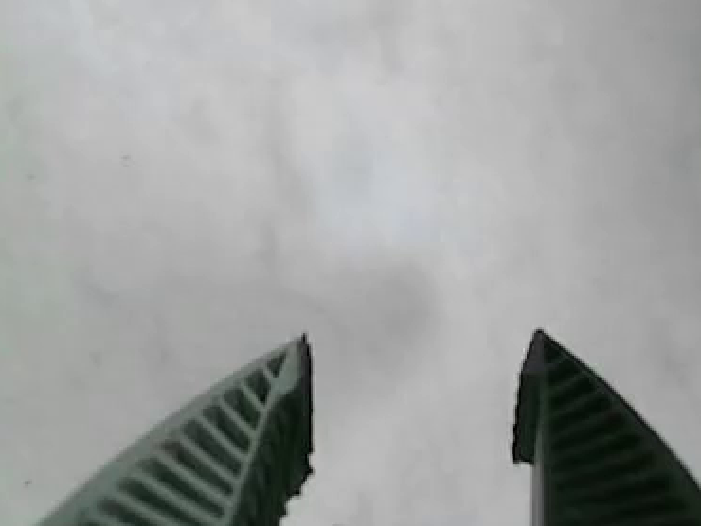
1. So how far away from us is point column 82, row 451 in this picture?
About 0.146 m.
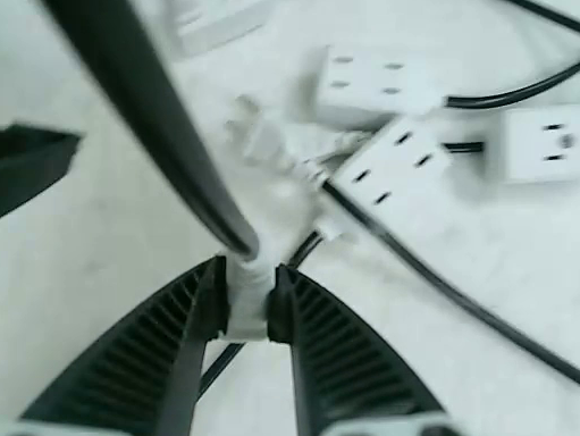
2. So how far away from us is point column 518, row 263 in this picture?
About 0.221 m.
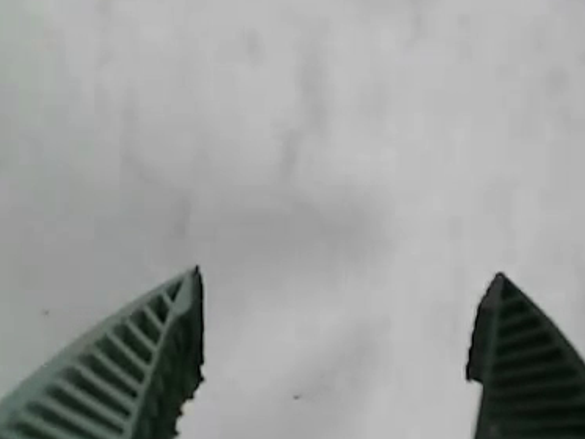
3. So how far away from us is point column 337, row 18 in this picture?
About 0.132 m.
